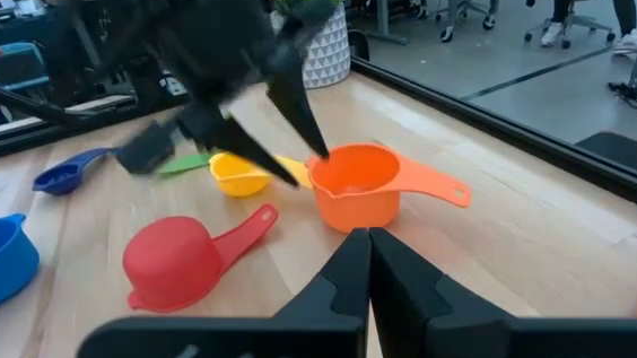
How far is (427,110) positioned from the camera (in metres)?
0.52

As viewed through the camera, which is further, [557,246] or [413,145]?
[413,145]

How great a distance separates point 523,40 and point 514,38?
8.6 cm

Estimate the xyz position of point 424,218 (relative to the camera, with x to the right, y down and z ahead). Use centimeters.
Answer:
(9.8, 3.7, 33.6)

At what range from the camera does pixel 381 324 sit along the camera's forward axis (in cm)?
8.7

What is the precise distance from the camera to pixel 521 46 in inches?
121.08

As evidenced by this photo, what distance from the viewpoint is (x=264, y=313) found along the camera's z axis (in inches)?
10.92

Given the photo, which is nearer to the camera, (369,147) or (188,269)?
(188,269)

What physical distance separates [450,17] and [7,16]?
3.41 meters

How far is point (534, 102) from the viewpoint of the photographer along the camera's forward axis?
223.2 centimetres

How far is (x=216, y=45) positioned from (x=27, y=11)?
2.83m

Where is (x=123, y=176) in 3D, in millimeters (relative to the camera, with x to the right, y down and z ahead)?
(-257, -3, 490)

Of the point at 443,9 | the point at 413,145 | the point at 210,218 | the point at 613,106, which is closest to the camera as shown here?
the point at 210,218

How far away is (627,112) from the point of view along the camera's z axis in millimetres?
1970

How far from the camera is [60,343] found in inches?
11.14

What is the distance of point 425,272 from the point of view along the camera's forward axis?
0.241ft

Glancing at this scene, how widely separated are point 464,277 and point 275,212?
0.17 m

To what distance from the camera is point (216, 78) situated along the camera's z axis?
0.755ft

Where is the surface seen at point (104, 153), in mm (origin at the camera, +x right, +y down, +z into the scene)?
(-310, -38, 538)

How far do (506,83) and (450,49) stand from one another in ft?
3.03

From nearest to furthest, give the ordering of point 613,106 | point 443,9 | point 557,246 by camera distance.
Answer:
point 557,246 → point 613,106 → point 443,9

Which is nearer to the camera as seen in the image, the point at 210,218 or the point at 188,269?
the point at 188,269

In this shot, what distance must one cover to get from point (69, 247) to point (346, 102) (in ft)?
1.34
